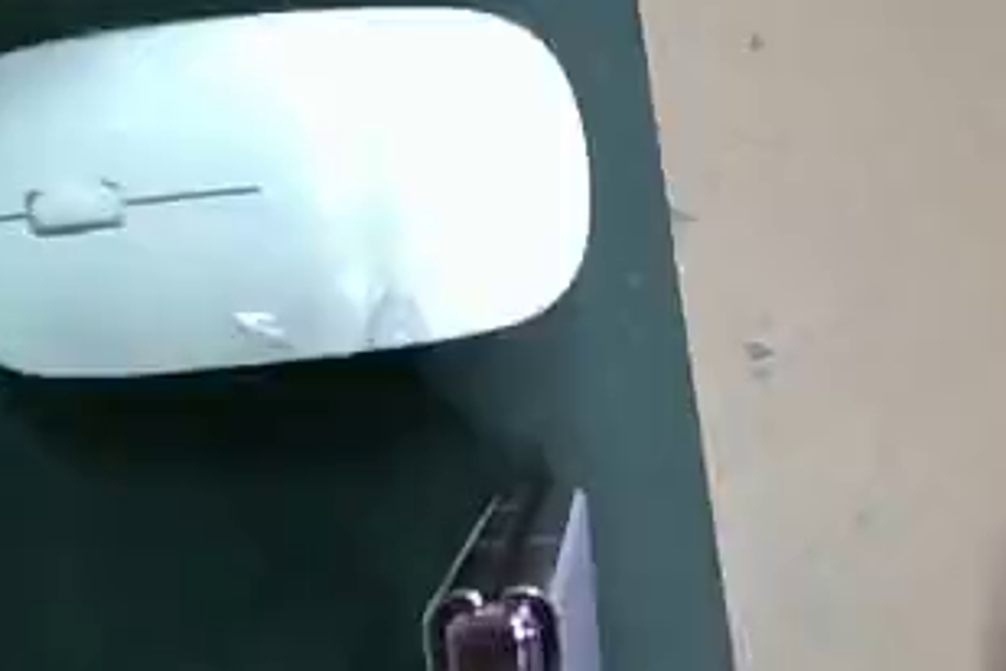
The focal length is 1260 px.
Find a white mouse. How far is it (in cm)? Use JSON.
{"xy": [239, 193], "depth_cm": 20.6}
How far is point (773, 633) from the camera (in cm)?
25.8
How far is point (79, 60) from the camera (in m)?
0.203
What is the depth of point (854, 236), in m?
0.254
